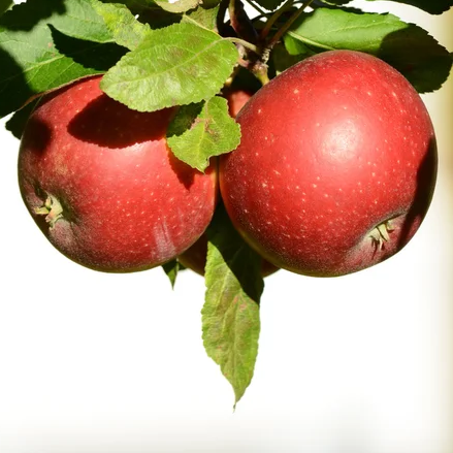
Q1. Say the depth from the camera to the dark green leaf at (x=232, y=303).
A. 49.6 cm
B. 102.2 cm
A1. A

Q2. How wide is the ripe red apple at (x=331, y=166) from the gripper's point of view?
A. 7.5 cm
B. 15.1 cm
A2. A

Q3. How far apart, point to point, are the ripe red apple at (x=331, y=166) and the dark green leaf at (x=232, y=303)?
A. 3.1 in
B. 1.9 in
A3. A

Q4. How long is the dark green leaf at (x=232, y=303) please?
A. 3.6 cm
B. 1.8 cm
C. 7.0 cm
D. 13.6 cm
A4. C

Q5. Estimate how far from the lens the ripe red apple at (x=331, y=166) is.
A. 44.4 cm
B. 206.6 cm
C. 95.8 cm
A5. A

